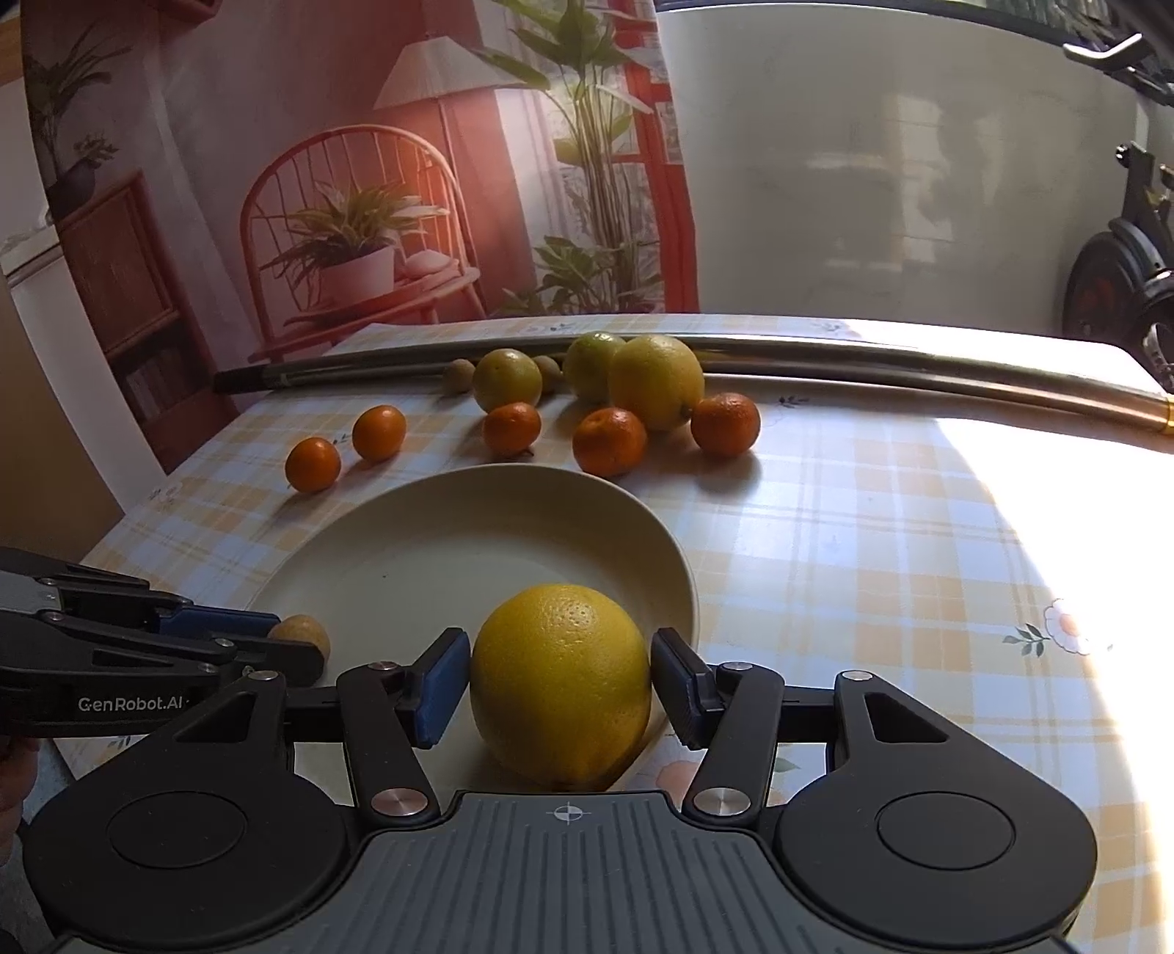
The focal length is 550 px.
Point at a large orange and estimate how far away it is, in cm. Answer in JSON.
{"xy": [562, 679], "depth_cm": 11.6}
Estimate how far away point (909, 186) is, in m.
0.942
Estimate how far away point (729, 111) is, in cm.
100.1
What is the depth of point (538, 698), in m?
0.115
